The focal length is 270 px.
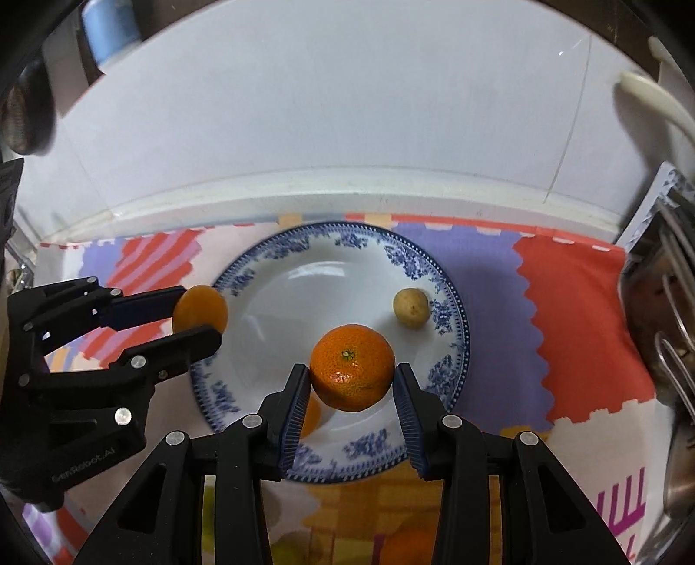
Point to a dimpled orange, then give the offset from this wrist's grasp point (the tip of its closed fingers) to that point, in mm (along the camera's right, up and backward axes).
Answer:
[353,372], offset (0, 5, 18)

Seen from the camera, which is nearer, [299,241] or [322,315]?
[322,315]

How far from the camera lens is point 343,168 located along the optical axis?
0.751 feet

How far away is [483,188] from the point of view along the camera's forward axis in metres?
0.22

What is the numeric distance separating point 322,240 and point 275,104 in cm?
13.5

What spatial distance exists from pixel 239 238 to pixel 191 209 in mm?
80

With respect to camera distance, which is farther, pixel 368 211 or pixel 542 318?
pixel 368 211

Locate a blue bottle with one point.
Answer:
(110, 26)

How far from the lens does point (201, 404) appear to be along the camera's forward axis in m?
0.16

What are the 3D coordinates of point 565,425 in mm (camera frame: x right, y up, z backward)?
(168, -99, -142)

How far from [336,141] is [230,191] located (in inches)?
5.07

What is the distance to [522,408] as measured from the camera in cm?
15.8

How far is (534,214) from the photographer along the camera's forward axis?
21.5 centimetres

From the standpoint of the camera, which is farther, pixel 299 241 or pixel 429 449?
pixel 299 241

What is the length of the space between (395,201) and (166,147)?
25.5cm

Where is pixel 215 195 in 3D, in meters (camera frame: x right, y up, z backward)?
(-0.152, 0.116, -0.255)

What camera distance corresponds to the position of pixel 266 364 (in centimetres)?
19.1

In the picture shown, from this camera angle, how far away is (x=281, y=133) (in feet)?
0.66

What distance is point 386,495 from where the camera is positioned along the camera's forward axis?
0.14m
